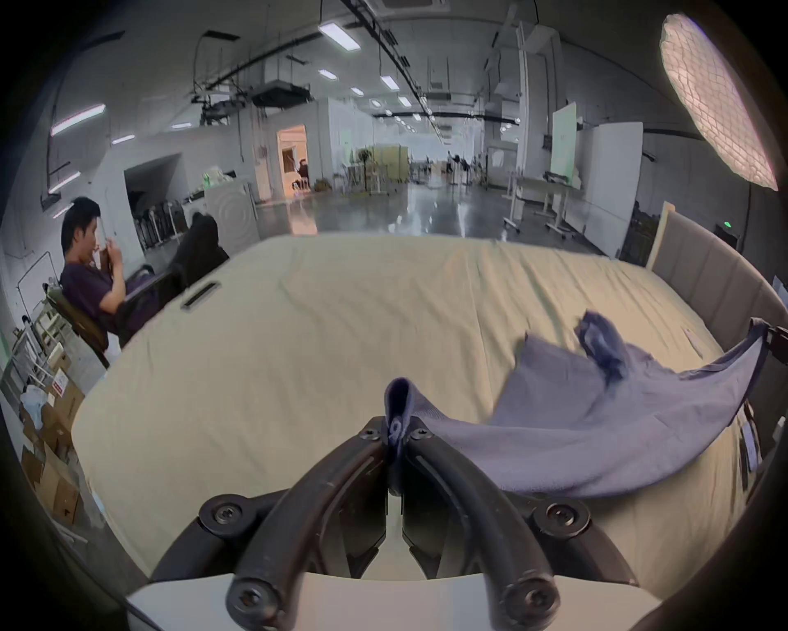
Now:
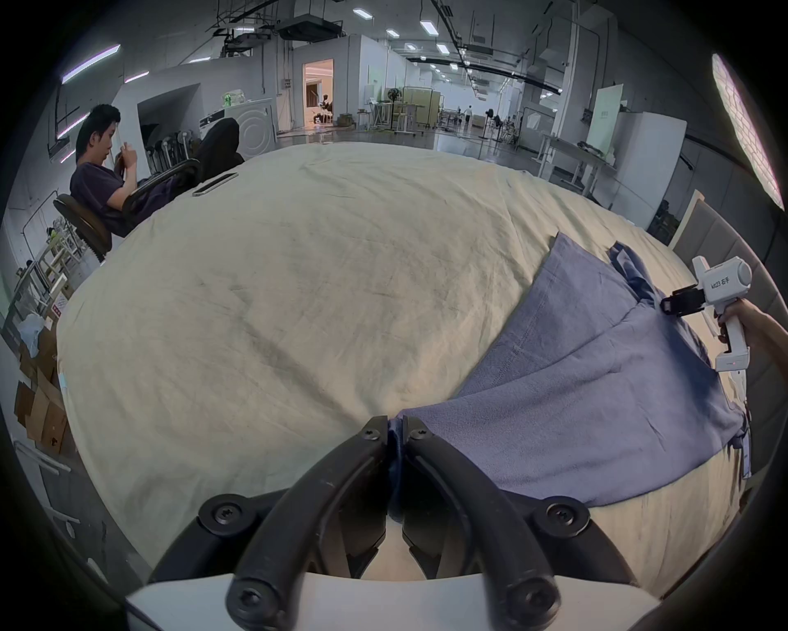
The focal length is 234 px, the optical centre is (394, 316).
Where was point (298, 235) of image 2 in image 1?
[287, 394]
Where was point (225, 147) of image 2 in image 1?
[205, 248]
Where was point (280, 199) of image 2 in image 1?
[264, 338]
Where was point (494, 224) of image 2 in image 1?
[462, 348]
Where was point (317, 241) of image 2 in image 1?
[304, 403]
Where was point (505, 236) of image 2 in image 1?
[471, 363]
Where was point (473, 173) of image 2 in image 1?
[443, 265]
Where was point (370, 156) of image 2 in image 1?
[343, 258]
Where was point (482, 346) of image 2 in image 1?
hidden
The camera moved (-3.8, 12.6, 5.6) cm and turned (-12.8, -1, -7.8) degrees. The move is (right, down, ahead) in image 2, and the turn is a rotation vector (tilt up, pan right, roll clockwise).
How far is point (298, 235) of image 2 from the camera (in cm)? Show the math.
Same point in image 1: (287, 394)
Lens distortion: too large to triangulate
Depth ≈ 27.4 cm
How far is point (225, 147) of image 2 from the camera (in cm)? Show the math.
Same point in image 1: (205, 248)
Lens distortion: too large to triangulate
Depth ≈ 62.7 cm
